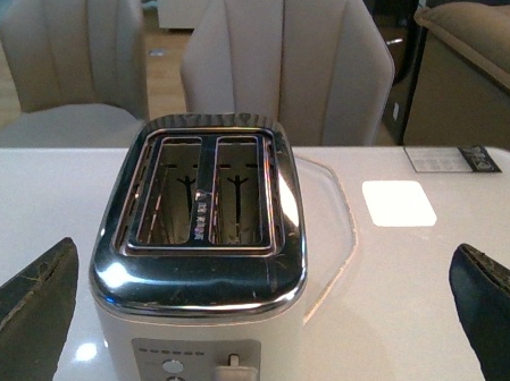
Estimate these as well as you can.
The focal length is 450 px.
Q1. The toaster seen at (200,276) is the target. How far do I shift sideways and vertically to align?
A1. Left: 2.4 cm, down: 13.9 cm.

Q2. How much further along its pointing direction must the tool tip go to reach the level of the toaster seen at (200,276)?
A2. 13.3 cm.

